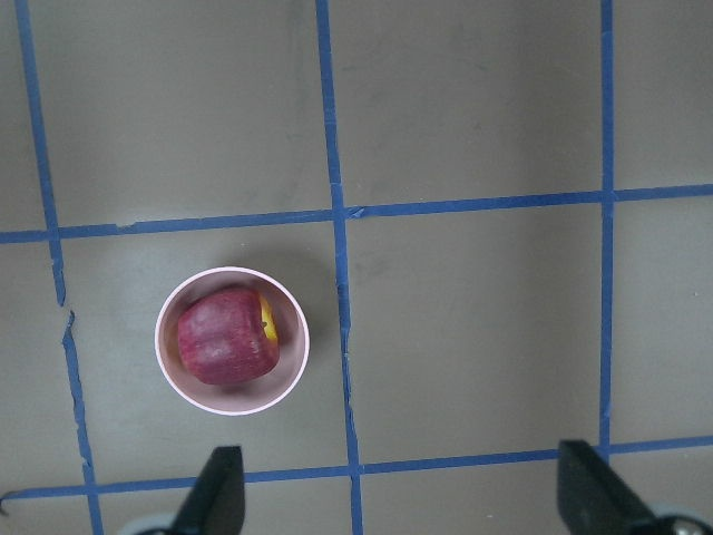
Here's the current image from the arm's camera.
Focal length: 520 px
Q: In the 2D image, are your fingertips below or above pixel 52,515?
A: above
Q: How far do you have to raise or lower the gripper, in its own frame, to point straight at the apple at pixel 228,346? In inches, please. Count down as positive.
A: 1.0
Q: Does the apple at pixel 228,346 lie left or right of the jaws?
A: left
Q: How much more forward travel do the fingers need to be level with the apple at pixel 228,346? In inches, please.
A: 9.0
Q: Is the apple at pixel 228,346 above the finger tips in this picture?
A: yes
